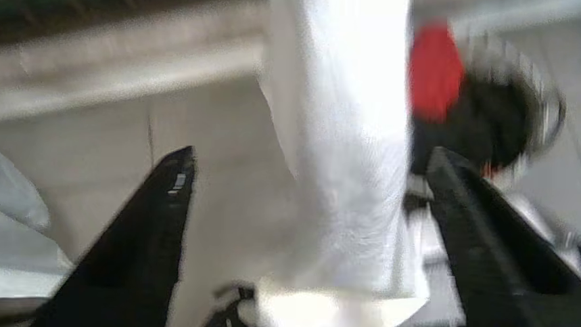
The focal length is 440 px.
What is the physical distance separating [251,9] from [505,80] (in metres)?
0.622

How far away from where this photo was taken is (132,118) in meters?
1.371

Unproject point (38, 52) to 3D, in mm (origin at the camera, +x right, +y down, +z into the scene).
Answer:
(-672, -296, 1149)

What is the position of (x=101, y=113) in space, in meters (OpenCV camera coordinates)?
(-0.607, -0.160, 1.384)

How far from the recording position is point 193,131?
4.404 ft

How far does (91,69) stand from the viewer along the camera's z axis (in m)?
1.152

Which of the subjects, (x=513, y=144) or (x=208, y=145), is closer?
(x=513, y=144)

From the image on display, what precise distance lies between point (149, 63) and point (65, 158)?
1.452 feet

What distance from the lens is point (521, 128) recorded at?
88.4 centimetres

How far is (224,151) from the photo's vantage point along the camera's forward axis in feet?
4.302

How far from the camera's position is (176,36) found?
3.711ft

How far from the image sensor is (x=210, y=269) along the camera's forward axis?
118.0 cm

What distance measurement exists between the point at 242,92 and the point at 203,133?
0.175 metres

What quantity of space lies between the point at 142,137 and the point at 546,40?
121.4cm

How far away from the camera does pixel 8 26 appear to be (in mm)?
1121

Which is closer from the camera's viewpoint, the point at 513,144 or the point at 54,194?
the point at 513,144

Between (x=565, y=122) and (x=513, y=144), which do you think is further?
(x=565, y=122)
